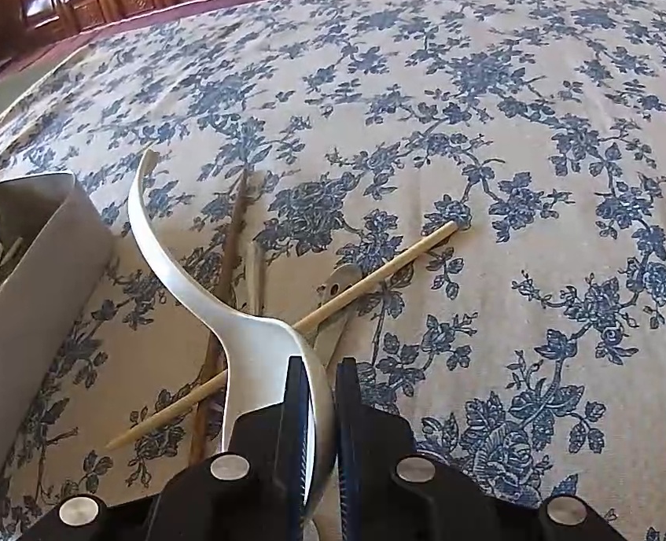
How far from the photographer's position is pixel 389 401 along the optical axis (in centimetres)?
18.7

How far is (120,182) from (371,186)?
19.9 cm

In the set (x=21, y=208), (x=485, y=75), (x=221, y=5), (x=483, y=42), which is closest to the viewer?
(x=21, y=208)

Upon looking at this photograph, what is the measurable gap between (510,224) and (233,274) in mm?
146

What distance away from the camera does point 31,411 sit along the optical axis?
0.21m

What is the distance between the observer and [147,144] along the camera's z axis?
1.244 feet

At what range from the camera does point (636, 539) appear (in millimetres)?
125

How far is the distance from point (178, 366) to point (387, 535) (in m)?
0.17

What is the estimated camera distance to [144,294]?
10.07 inches

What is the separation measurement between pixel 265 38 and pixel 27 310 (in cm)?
39.9

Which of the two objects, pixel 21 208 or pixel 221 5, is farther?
pixel 221 5

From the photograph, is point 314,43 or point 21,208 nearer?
point 21,208

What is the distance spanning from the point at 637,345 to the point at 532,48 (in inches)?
11.79

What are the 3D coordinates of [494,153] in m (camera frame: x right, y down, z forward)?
(0.099, -0.070, 0.277)

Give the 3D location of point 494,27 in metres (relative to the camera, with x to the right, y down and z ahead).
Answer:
(0.158, -0.232, 0.407)

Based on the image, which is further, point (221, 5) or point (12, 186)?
point (221, 5)

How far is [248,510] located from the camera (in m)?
0.07

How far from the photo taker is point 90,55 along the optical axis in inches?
25.83

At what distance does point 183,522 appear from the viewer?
0.07 metres

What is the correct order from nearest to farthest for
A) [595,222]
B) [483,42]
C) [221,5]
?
[595,222], [483,42], [221,5]

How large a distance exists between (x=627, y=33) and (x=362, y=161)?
12.73 inches

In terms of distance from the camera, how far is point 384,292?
0.735ft

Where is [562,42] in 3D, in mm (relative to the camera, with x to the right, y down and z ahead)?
(208, -202, 366)
